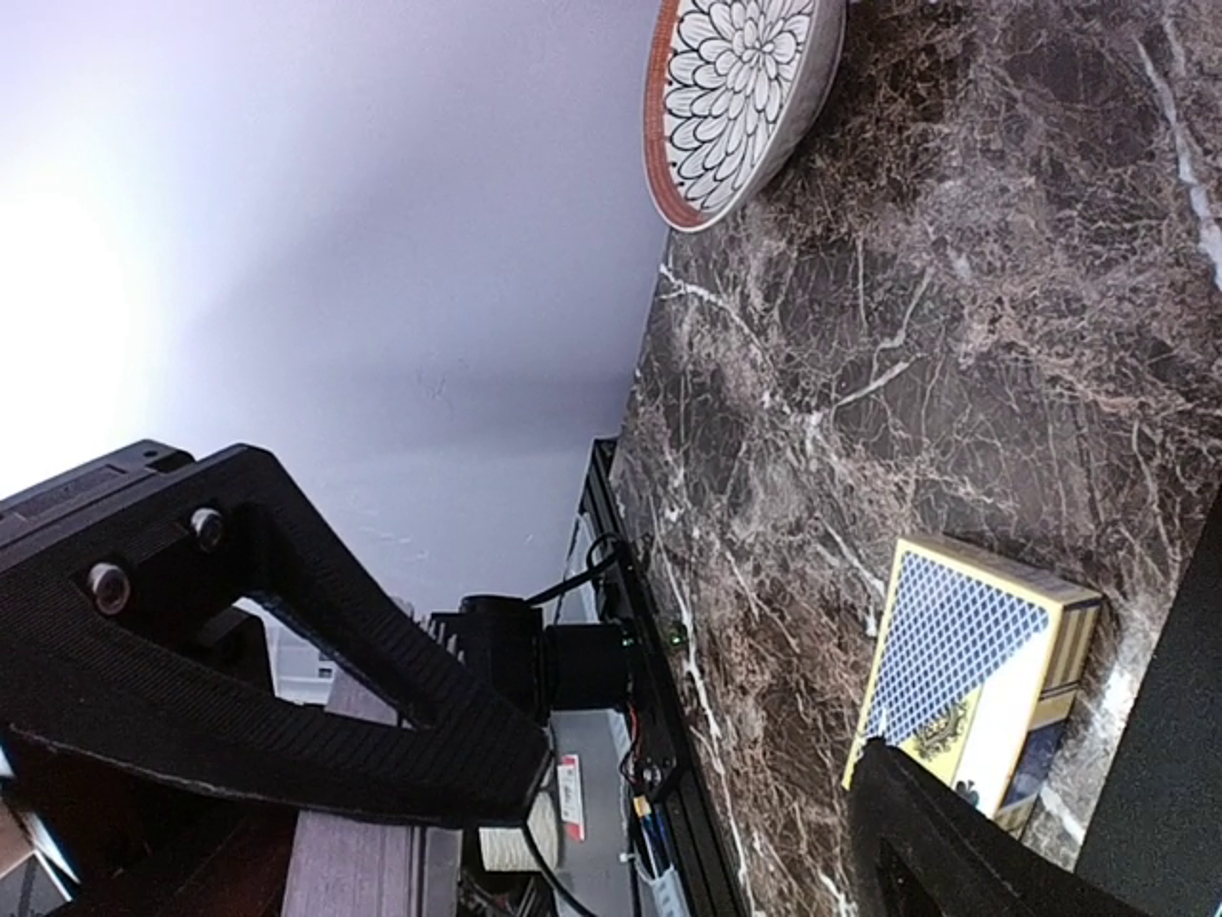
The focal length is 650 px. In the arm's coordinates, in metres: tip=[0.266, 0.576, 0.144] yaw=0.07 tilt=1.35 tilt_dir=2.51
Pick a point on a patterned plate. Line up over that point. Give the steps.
Patterned plate: pixel (739, 67)
Where the gripper would land: (1043, 704)
Offset right in the picture ~ -0.117 m
Offset up in the picture ~ 0.305 m
Picture right, in the arm's axes = (cos(yaw), sin(yaw)) = (cos(0.07), sin(0.07)) = (0.998, 0.070)
Picture up, in the arm's axes = (-sin(yaw), cos(yaw)) = (-0.070, 0.998)
Move = offset right * picture right + offset up * picture up = -0.117 * (0.998, 0.070) + 0.305 * (-0.070, 0.998) = (-0.138, 0.296) m
Target = tip + move = (0.266, 0.576) + (-0.138, 0.296) = (0.128, 0.872) m
Length of the move = sqrt((-0.138)**2 + 0.296**2) = 0.327 m
Lined up already (within 0.02 m)? 0.327 >= 0.02, so no
